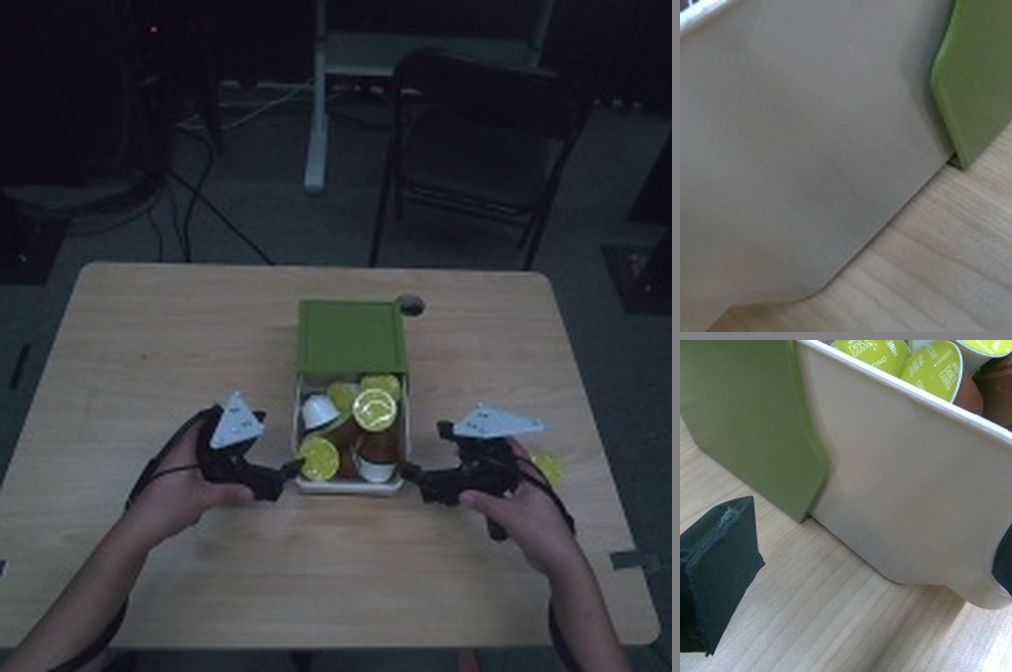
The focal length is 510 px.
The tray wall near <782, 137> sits 8.9 centimeters from the camera.
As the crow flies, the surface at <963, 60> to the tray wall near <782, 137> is 6.5 centimeters.
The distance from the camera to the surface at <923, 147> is 15.9 centimeters.
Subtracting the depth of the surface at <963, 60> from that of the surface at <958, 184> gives 5.3 centimeters.
